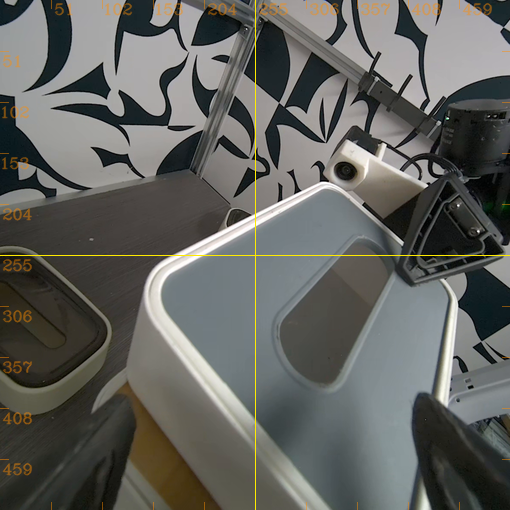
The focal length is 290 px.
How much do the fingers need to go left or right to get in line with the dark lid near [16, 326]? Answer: Seen from the wrist camera, the dark lid near [16, 326] is offset from the fingertips by 29.3 cm to the left.
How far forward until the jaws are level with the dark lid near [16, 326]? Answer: Along the gripper's pointing direction, the dark lid near [16, 326] lies ahead of the fingertips by 20.2 cm.
